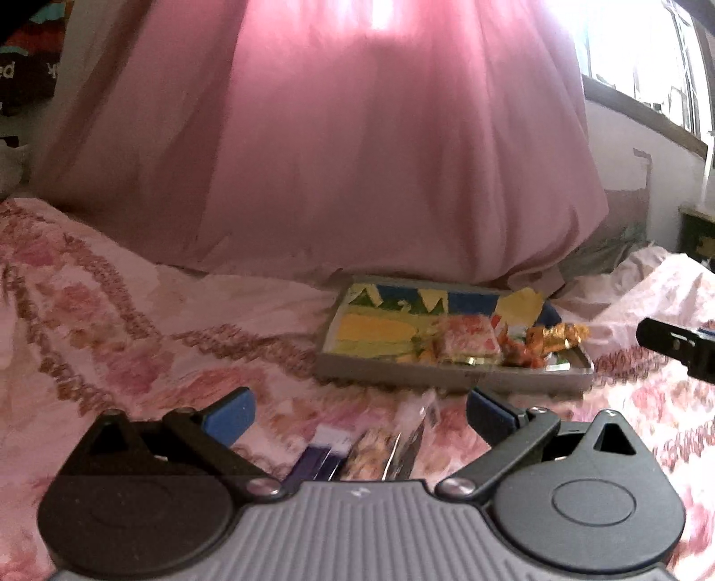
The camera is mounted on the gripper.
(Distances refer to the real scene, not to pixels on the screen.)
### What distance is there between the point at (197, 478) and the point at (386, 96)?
28.7 inches

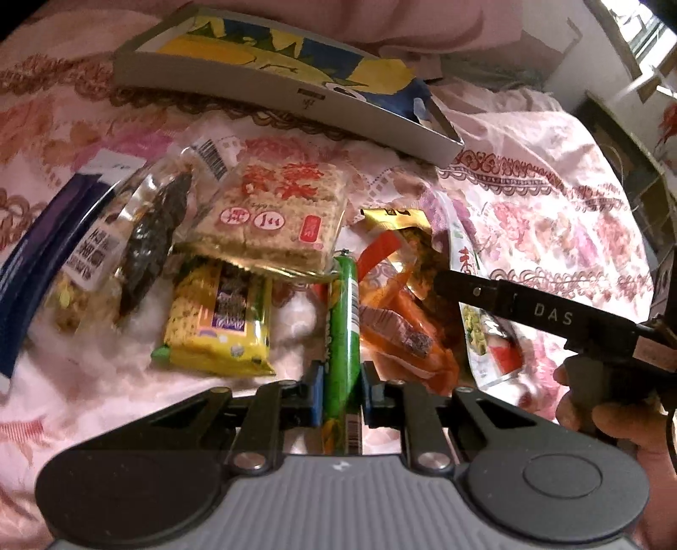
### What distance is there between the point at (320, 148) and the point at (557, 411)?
10.9 inches

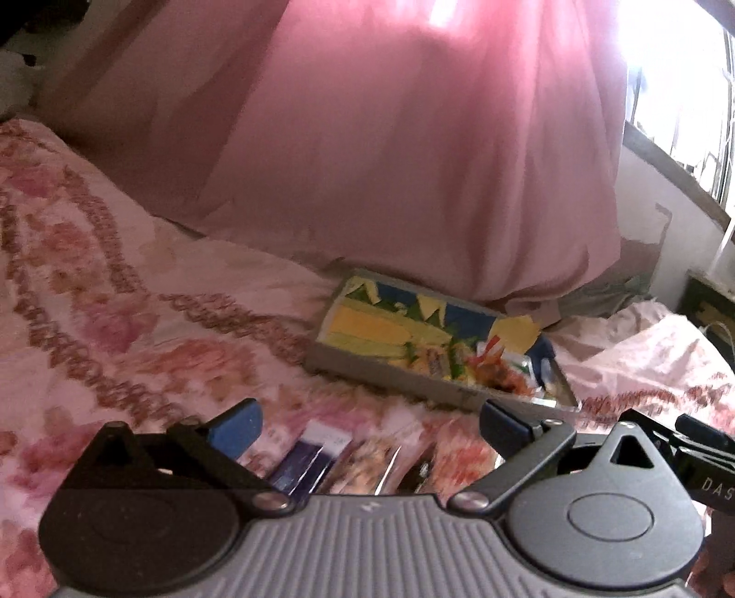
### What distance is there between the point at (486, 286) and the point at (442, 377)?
12.4 inches

